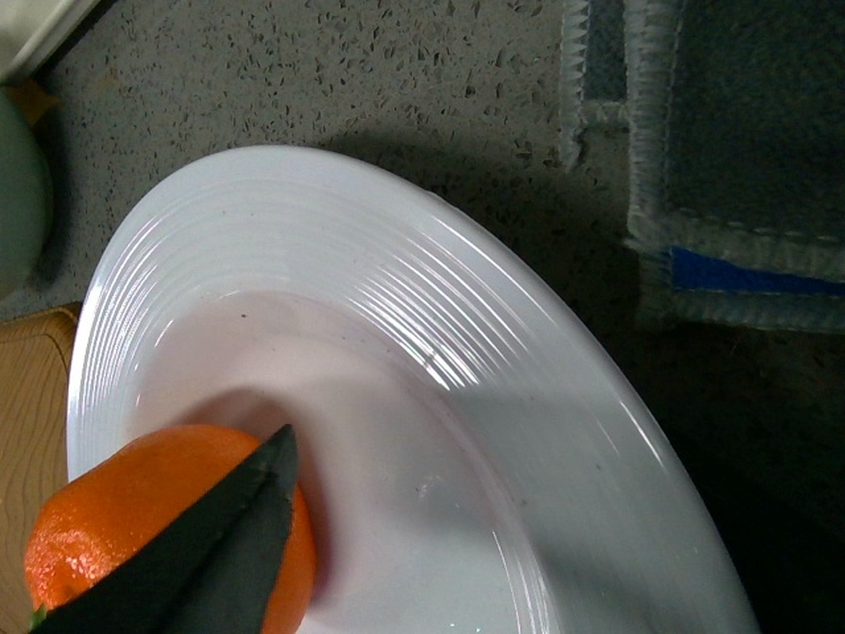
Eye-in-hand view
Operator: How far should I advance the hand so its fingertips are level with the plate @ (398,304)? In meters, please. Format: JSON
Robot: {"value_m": 0.009}
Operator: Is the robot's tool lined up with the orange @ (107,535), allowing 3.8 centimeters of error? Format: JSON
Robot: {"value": false}
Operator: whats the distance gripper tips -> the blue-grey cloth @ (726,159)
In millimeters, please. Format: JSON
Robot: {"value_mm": 64}
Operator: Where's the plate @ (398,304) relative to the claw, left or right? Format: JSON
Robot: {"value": "left"}
